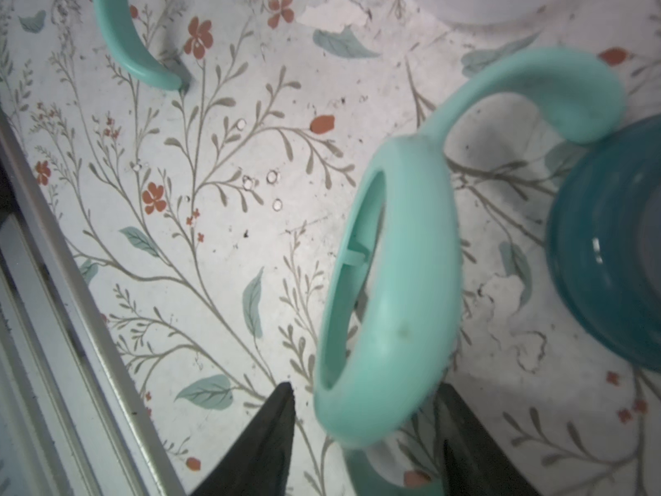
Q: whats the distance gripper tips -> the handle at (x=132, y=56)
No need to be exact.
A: 17cm
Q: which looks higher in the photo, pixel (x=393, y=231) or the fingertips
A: pixel (x=393, y=231)
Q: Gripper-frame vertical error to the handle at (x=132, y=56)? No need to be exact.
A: 10cm up
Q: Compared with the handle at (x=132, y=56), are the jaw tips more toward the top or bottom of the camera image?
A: bottom
